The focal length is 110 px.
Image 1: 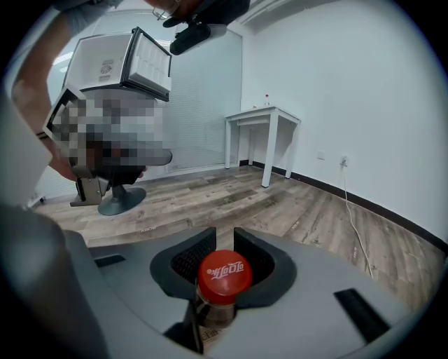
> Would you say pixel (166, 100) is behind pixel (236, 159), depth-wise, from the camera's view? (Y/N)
N
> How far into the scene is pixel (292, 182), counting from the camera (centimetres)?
115.8
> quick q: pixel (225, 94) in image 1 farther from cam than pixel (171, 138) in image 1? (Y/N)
Y
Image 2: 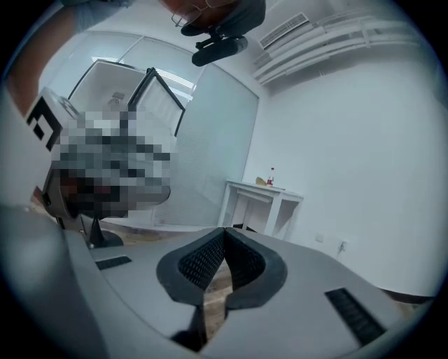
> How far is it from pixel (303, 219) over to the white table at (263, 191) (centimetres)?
66.3
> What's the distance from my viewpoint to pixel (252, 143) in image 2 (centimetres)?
166.9
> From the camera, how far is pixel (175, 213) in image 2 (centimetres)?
111.3
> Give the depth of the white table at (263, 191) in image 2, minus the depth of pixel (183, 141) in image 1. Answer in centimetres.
-30.3
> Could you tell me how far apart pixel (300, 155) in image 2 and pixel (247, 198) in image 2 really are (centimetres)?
101.5
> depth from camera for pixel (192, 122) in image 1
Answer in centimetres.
119.4
